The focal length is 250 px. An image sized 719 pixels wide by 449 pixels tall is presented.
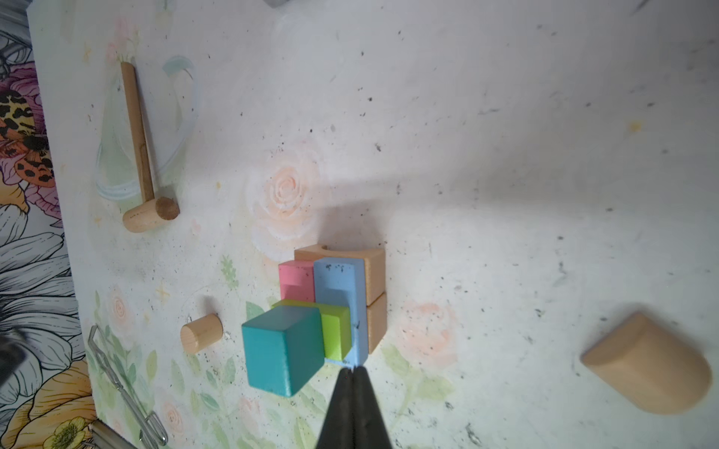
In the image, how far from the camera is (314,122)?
7.65 inches

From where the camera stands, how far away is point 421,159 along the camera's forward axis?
0.161m

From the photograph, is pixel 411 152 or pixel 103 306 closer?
pixel 411 152

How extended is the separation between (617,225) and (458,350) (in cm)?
10.5

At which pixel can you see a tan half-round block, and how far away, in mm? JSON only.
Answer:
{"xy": [646, 366], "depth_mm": 113}

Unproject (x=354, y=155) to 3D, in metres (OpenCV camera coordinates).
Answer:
(0.002, -0.056, 0.182)

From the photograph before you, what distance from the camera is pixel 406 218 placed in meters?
0.170

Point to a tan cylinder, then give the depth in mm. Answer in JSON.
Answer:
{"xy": [201, 333], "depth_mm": 259}

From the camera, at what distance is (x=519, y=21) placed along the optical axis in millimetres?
131

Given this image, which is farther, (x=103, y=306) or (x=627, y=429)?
(x=103, y=306)

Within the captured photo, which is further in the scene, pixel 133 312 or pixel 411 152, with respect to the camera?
pixel 133 312

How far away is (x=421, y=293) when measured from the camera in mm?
172

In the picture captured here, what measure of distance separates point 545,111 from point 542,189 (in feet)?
0.122

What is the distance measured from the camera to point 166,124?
0.920 ft

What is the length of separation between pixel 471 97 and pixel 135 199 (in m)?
0.400

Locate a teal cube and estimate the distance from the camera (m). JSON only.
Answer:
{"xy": [282, 347], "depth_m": 0.114}

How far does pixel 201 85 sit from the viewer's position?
0.247 metres

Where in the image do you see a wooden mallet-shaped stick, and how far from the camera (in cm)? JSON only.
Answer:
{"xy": [142, 155], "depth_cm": 28.9}

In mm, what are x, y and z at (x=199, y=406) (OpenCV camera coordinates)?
(-195, 201, 321)

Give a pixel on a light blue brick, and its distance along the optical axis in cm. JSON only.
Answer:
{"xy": [338, 292], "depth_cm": 14.8}

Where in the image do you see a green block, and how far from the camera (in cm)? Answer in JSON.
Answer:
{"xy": [336, 330], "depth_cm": 13.7}

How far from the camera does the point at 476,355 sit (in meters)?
0.160

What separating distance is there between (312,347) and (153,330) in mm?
345
